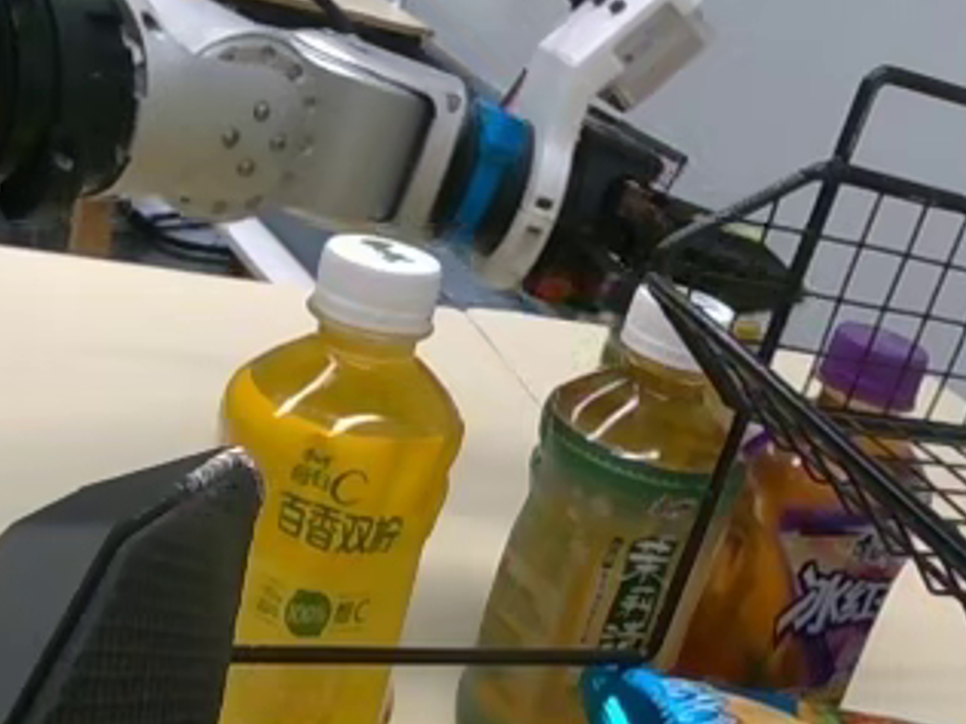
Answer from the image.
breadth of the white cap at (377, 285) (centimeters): 2.9
